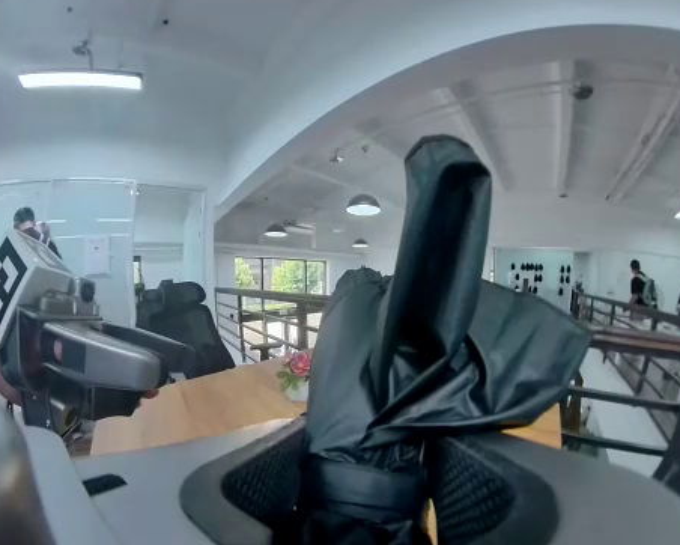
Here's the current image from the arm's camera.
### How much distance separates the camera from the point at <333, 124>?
The depth is 145.1 cm.

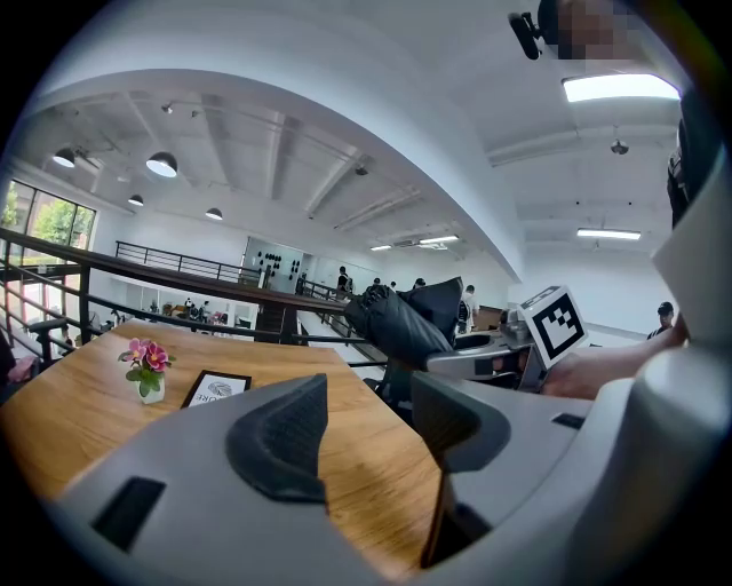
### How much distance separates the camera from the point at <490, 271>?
The depth is 406.8 cm.

